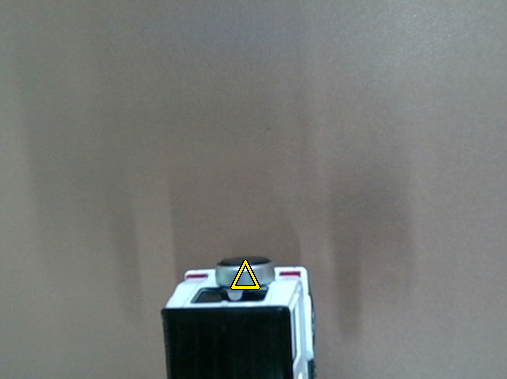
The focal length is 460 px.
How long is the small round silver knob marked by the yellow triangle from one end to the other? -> ~0.018 metres
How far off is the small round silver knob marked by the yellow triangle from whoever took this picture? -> ~0.143 metres
